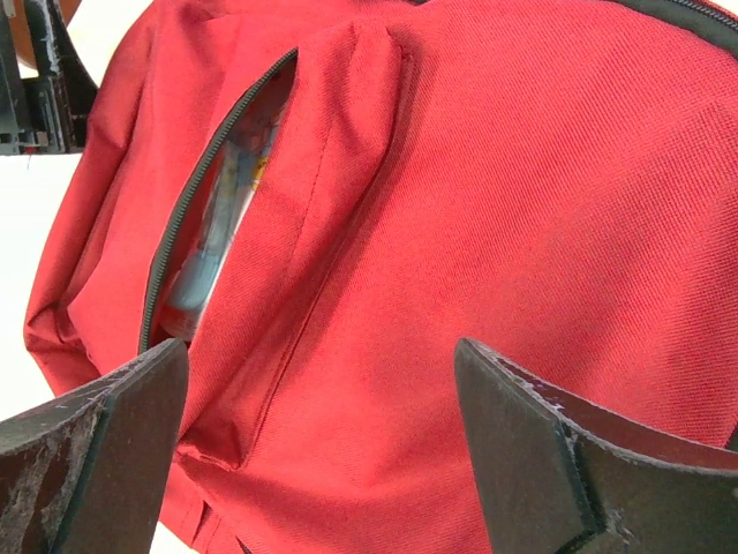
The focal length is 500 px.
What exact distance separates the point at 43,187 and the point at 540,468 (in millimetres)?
513

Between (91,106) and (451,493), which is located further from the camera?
(91,106)

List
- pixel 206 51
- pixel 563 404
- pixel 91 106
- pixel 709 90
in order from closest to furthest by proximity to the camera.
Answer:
pixel 563 404, pixel 709 90, pixel 206 51, pixel 91 106

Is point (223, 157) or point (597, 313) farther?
point (223, 157)

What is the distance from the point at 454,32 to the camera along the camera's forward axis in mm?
222

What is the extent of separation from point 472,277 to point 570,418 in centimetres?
12.5

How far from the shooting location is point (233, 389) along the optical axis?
0.244 meters

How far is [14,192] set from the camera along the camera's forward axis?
472mm

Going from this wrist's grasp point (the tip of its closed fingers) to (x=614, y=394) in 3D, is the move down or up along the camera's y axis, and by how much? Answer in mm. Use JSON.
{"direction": "down", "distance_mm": 23}

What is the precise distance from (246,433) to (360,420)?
62 mm

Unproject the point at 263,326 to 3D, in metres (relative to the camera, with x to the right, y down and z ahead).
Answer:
(-0.050, 0.023, 0.232)

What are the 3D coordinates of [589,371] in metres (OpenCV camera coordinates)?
(0.085, 0.036, 0.197)

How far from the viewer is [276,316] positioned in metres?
0.236

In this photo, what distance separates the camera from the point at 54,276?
1.054 feet

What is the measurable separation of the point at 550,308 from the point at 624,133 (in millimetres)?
69

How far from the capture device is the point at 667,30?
0.180m

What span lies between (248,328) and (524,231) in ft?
0.413

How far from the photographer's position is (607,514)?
0.231 feet

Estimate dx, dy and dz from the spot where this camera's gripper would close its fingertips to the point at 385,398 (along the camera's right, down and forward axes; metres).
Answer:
(0.022, 0.033, 0.078)

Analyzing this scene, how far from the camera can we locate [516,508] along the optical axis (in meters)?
0.102

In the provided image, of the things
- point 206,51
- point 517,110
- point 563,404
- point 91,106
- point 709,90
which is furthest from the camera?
point 91,106

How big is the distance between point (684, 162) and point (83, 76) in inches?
14.37

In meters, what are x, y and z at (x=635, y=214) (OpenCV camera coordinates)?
(0.096, -0.023, 0.185)

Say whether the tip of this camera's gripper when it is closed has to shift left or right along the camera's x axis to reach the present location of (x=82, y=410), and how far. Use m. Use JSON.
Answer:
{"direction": "left", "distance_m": 0.037}

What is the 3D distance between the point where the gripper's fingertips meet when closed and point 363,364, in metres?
0.085

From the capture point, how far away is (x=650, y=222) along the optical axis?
0.183 meters

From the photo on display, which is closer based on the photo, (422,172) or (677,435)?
(677,435)
